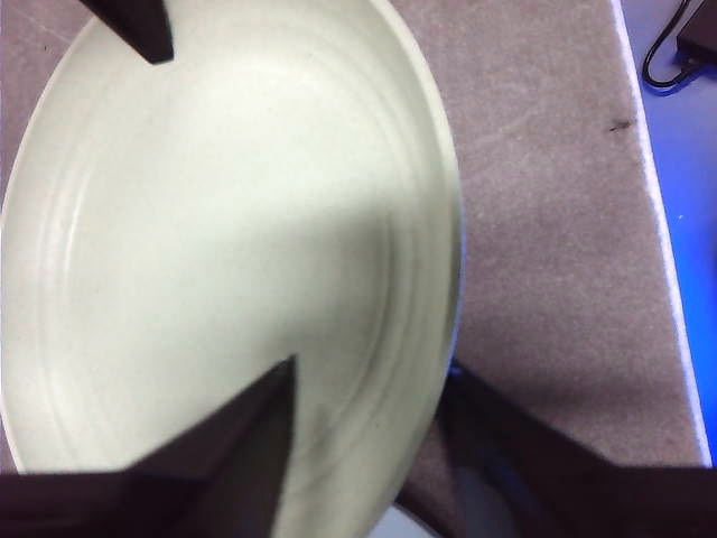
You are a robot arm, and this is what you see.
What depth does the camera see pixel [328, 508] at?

12.1 centimetres.

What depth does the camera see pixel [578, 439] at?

21.7 centimetres.

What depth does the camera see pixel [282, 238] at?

16.0 centimetres.

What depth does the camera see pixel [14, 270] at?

20.2 centimetres.

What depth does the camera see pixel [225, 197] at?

17.4 centimetres.

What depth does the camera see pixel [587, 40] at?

22.8 centimetres.

